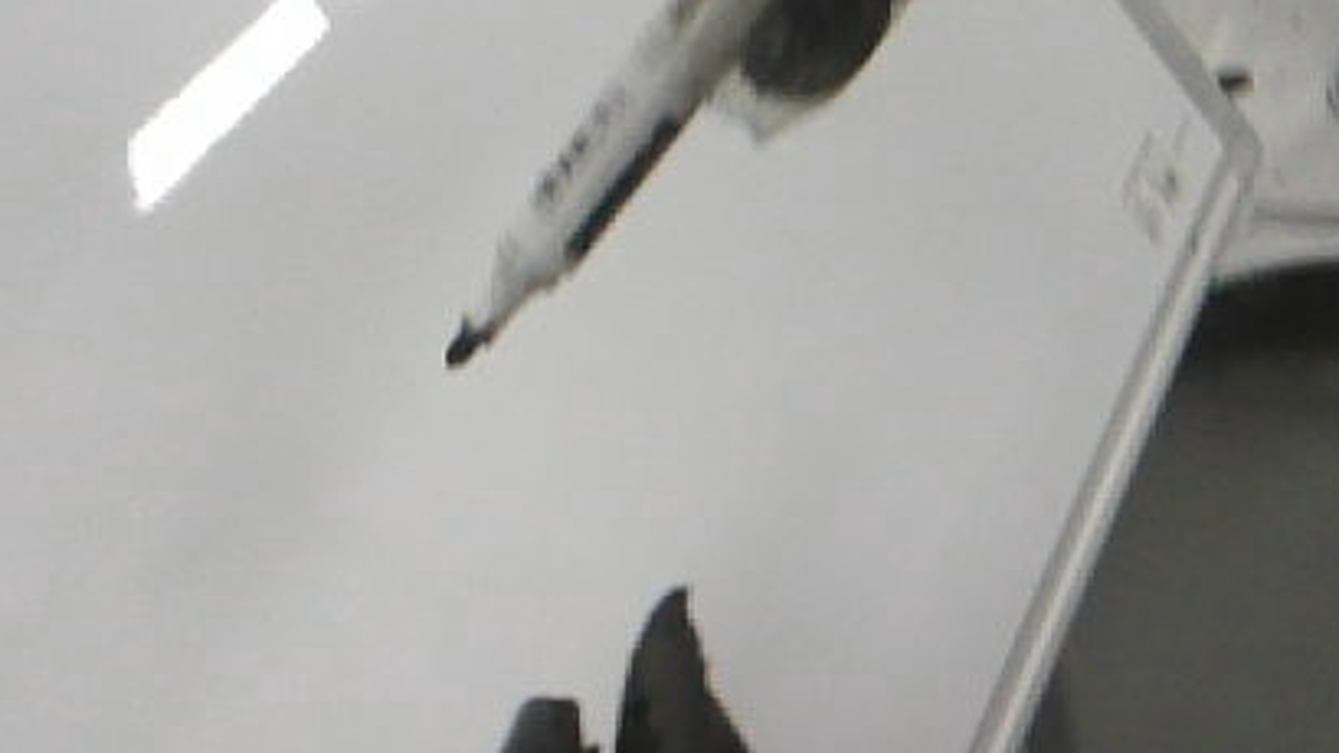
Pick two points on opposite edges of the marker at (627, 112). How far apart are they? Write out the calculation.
True size ≈ 1.4 cm
Edges: (600, 93), (672, 144)
Size in the image = √((672 − 600)² + (144 − 93)²) = 88 px
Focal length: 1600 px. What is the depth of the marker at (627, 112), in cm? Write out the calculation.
Distance from the camera = focal length × true size ÷ size in the image = 1600 × 1.4 ÷ 88 = 25.5 cm
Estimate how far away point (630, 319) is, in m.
0.47
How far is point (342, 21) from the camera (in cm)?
44.1
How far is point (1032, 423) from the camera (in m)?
0.58
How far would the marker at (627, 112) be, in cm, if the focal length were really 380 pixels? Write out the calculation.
Distance from the camera = focal length × true size ÷ size in the image = 380 × 1.4 ÷ 88 = 6.0 cm
